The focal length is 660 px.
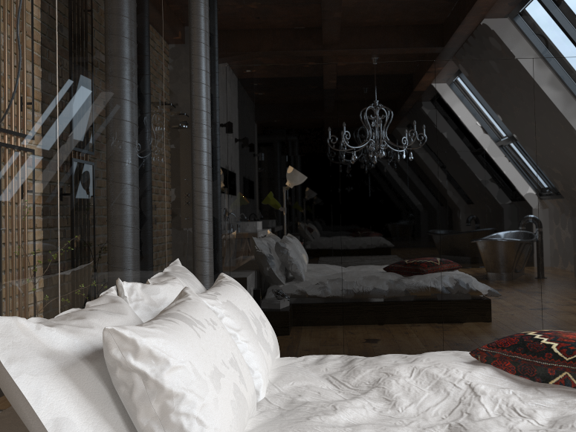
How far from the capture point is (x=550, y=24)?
170 inches

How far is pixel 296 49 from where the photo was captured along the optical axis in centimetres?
441

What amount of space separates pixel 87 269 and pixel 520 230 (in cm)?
298

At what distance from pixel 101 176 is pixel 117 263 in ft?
1.28

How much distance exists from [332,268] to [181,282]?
6.85ft

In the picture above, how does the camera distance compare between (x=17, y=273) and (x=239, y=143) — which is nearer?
(x=17, y=273)

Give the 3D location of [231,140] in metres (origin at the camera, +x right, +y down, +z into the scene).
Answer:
(-0.38, -0.51, 4.44)

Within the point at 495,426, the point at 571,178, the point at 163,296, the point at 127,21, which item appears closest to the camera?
the point at 495,426

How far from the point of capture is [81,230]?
2343 mm

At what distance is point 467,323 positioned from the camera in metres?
4.35

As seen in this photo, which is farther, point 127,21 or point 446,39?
point 446,39

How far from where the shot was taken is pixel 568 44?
430cm

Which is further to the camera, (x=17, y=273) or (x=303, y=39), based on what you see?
(x=303, y=39)

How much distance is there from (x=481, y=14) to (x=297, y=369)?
297 cm

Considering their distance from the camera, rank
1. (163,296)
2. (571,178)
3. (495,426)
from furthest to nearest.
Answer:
(571,178) → (163,296) → (495,426)

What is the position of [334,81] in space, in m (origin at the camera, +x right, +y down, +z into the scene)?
(0.32, -0.91, 4.40)

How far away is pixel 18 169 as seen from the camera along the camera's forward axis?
1880 mm

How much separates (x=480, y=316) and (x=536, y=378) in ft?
6.88

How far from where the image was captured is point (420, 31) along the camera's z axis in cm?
436

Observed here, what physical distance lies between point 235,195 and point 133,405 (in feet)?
10.2

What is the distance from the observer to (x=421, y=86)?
4.36m

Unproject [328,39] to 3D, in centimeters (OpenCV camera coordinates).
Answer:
(27, -119, 440)

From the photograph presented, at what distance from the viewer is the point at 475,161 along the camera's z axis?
434 cm
